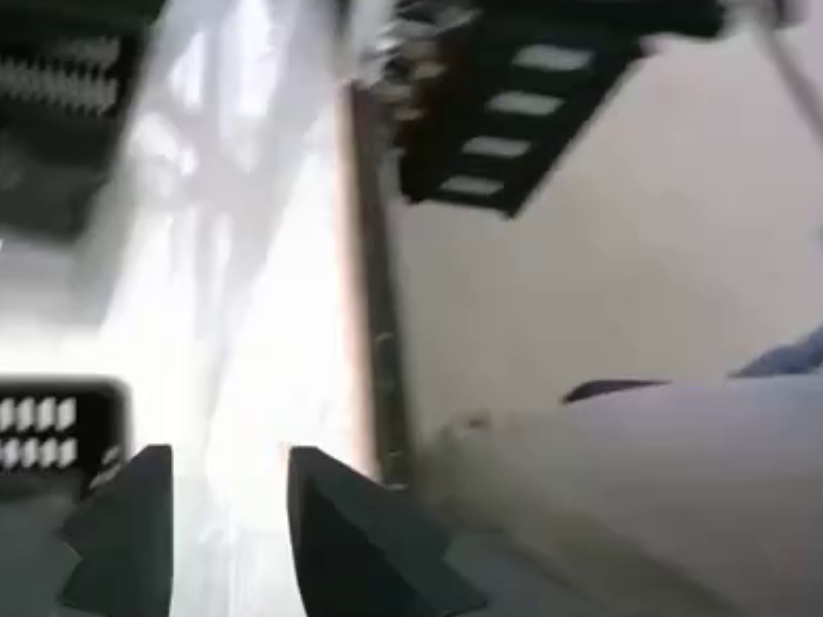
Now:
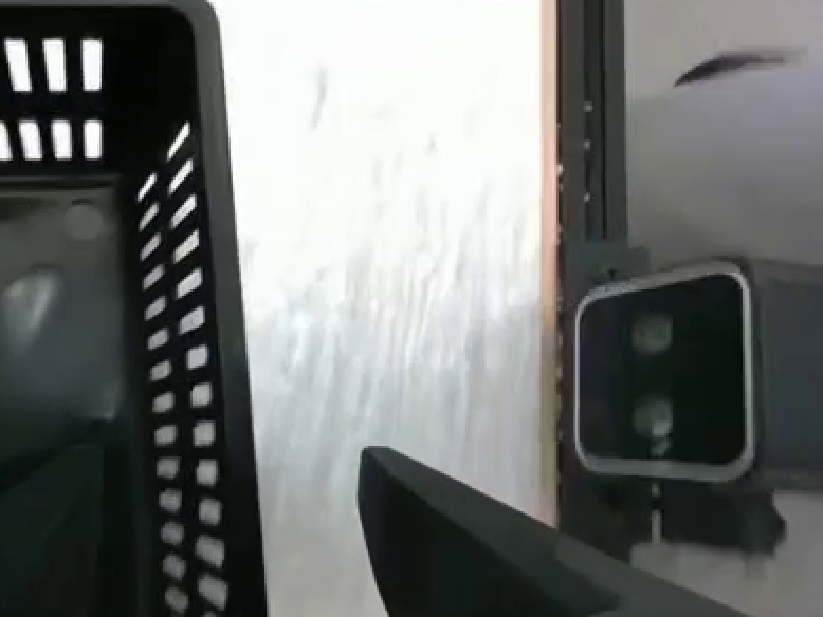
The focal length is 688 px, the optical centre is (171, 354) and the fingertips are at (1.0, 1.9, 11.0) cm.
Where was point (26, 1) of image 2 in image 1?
[34, 381]
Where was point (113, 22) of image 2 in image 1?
[80, 391]
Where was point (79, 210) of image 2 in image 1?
[56, 496]
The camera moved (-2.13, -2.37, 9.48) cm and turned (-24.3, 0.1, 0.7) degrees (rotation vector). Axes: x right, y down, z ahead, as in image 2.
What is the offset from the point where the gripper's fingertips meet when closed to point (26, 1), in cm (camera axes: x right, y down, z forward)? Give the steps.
Same point in image 1: (34, 381)
Lens distortion: too large to triangulate
Estimated depth ≈ 11.4 cm
Right of the camera = (x - centre x) * depth / focal length = (26 - 171) * 11.4 / 688 = -2.4 cm
Down from the camera = (y - centre y) * depth / focal length = (1 - 354) * 11.4 / 688 = -5.8 cm
From the fingertips = (right, down, depth) - fingertips = (-2.4, -5.8, 11.4) - (1.0, 1.9, 11.0) = (-3.4, -7.7, 0.4) cm
If I closed now, would that point be between the fingertips? no
